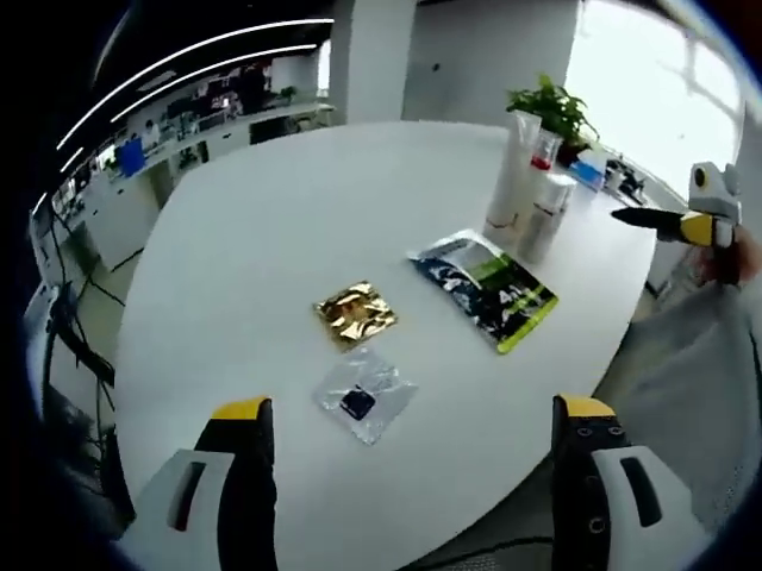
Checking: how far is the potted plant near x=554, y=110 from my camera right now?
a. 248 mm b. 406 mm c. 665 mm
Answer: c. 665 mm
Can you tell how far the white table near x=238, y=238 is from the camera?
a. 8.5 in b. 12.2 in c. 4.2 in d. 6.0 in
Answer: b. 12.2 in
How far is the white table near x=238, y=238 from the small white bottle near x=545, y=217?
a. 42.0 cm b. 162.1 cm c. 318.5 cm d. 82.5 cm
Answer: a. 42.0 cm
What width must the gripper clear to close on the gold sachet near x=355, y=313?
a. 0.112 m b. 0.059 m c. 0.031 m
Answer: b. 0.059 m
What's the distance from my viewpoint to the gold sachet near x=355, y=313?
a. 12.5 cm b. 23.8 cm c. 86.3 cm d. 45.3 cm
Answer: b. 23.8 cm
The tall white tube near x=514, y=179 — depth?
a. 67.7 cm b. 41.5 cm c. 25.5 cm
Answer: c. 25.5 cm
